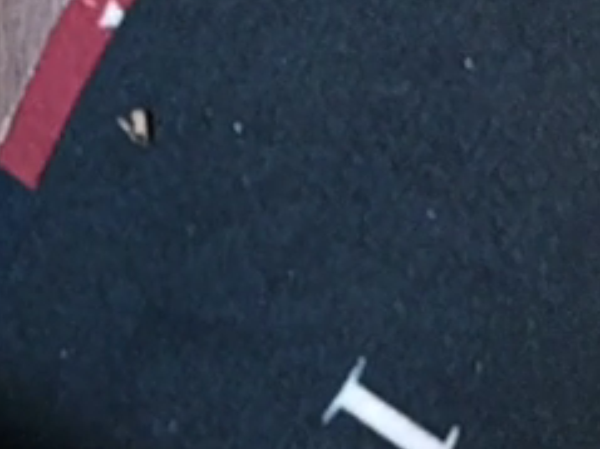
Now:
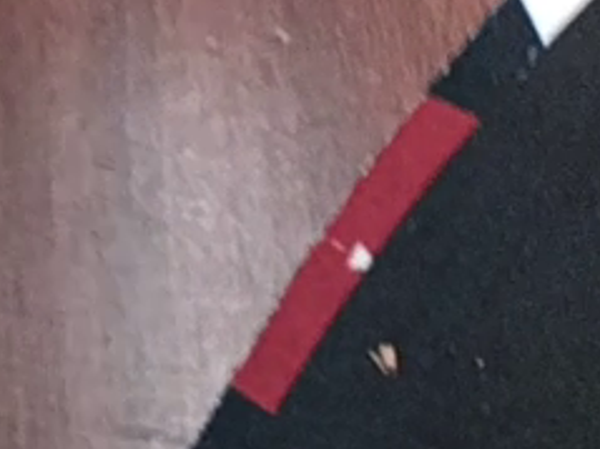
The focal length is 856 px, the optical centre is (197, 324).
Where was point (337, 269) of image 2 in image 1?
[89, 28]
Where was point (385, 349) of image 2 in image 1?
[136, 115]
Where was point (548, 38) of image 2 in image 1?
out of view
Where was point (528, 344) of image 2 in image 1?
[293, 105]
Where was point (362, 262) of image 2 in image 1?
[113, 18]
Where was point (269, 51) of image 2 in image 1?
out of view
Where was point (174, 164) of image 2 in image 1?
out of view
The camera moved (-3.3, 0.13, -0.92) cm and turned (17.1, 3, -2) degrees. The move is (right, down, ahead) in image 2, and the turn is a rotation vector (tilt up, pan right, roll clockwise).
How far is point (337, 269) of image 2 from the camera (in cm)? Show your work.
Same point in image 1: (89, 28)
Lens distortion: too large to triangulate
Depth by eye ≈ 10.3 cm
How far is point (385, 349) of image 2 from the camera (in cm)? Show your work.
Same point in image 1: (136, 115)
Lens distortion: small
Corrected for the turn = (136, 115) rotated by (-17.1, -3, 2) degrees = (95, 371)
Parallax in x = 95 − 385 = -290 px
Pixels from centre = 95 − 197 = -102 px
Depth = (focal length × move right − pixels from centre × move ahead) / parallax = (856 × (-3.3) − (-102) × (-0.92)) / (-290) = (-2824.8 − 93.84) / (-290) = -2918.64 / (-290) = 10.1 cm
